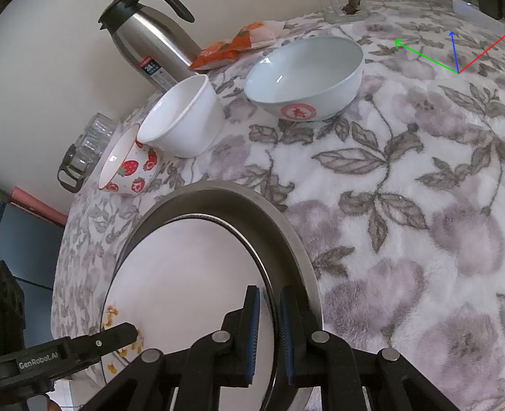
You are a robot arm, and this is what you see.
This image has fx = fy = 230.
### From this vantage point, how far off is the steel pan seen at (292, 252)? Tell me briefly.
About 12.7 cm from the camera.

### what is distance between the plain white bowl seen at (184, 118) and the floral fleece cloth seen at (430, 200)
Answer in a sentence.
That's roughly 23.6 cm.

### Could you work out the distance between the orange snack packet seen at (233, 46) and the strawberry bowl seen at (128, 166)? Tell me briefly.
Estimated: 27.6 cm.

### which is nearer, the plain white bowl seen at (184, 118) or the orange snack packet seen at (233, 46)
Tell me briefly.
The plain white bowl, by the look of it.

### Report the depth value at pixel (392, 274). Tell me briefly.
Close to 11.9 cm.

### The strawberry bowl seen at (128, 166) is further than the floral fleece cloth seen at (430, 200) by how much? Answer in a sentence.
The gap is 14.9 cm.

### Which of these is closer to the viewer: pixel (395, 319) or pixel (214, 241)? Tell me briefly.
pixel (395, 319)

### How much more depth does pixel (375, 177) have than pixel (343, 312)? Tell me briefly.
2.8 cm behind.

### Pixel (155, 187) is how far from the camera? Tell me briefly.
Depth: 30.5 cm.

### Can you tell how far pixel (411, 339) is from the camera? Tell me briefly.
About 9.4 cm.

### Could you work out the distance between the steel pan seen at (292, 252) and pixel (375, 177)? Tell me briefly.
About 8.8 cm.

